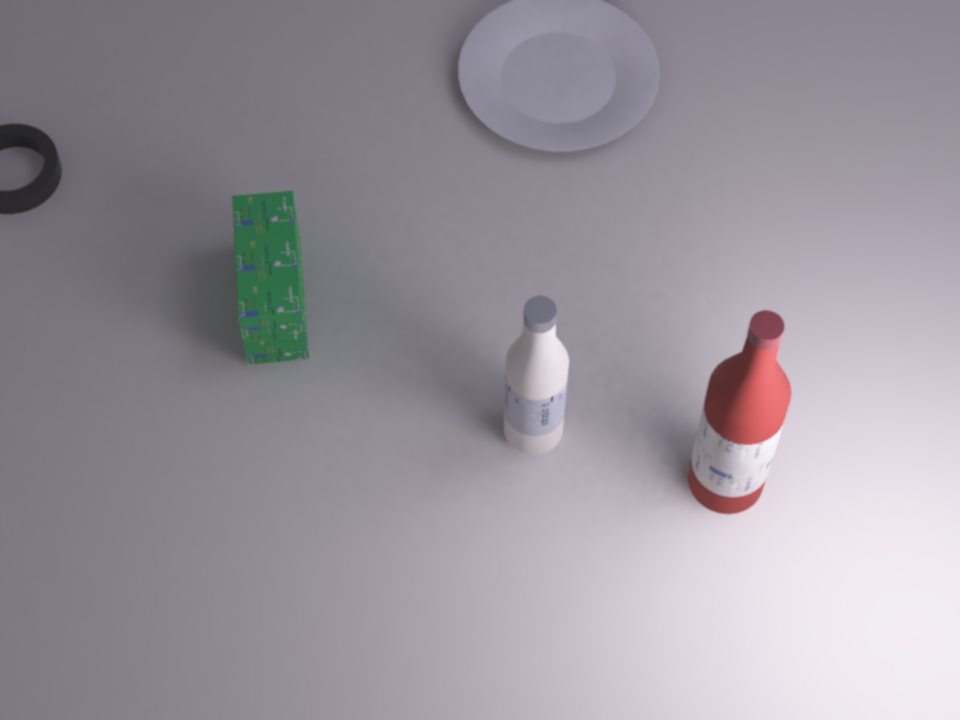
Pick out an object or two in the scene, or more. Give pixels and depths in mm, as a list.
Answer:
- box (269, 277): 1842 mm
- plate (559, 73): 2085 mm

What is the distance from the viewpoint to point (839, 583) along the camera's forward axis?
1.779 metres

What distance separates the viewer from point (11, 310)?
6.337 ft

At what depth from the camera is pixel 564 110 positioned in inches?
81.06

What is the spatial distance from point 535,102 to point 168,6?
449 millimetres

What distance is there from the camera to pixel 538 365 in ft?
5.611

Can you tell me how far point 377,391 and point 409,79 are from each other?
40.6cm

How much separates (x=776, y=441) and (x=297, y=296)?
0.494 metres

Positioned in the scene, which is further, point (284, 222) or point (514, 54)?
point (514, 54)

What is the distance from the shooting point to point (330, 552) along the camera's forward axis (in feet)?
5.887

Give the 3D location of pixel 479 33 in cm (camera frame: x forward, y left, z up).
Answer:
(209.9, 0.1, 37.4)

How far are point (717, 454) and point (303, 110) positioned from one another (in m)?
0.657

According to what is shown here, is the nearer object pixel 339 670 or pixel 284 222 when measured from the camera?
pixel 339 670

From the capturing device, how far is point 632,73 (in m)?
2.077

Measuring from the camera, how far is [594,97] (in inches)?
81.42

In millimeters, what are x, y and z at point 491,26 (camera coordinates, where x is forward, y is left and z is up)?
(2106, -13, 383)

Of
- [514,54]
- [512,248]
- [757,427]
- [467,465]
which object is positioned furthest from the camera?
[514,54]

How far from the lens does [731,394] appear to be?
5.391 feet
